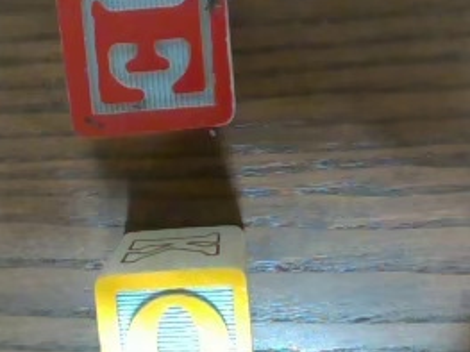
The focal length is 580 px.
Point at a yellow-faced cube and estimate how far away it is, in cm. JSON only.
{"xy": [174, 327], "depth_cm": 10.9}
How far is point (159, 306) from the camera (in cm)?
10.9
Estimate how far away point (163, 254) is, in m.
0.120
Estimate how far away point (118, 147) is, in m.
0.137
